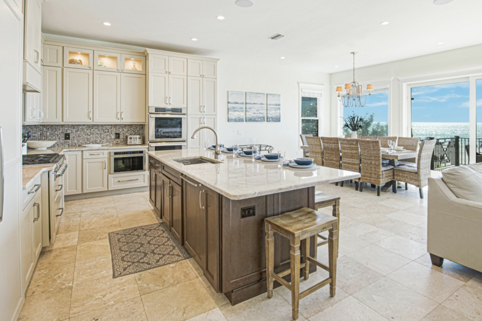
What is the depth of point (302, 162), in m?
2.398
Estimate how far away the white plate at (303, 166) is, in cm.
239.6
